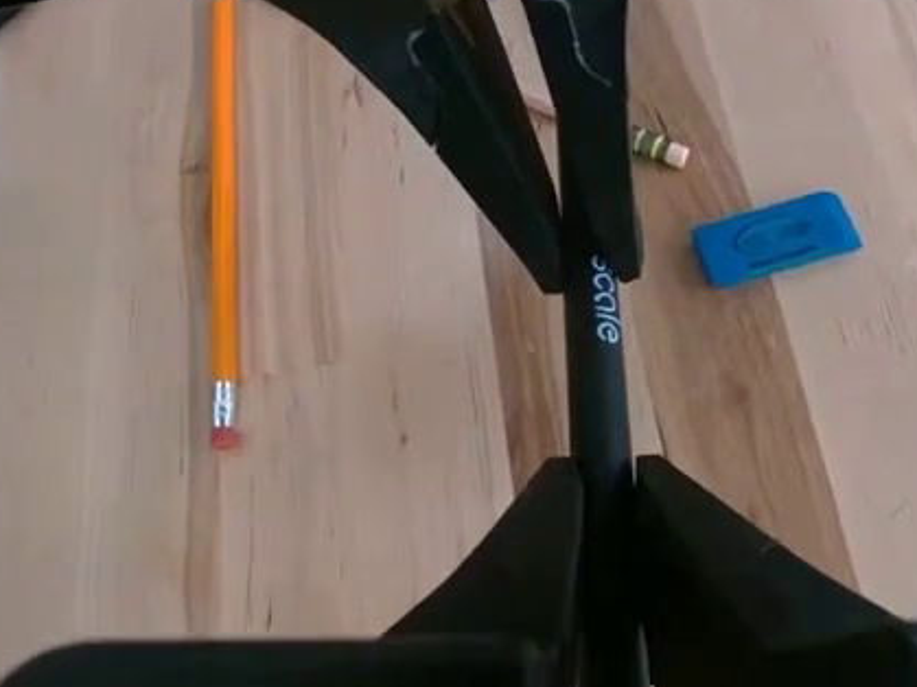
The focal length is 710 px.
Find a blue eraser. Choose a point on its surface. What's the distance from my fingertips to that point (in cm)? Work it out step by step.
Where the fingertips would meet: at (611, 482), depth: about 10.9 cm
Blue eraser: at (771, 235), depth: about 21.5 cm
Ahead = object depth - fingertip depth = 21.5 - 10.9 = 10.6 cm
Right of the fingertips: about 5.9 cm
Down from the fingertips: about -5.7 cm
Straight-line distance = sqrt(ahead^2 + right^2 + down^2) = sqrt(10.6^2 + 5.9^2 + (-5.7)^2) = 13.4 cm
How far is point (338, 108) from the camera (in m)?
0.25
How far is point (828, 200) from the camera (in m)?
0.22
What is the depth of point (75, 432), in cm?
22.2
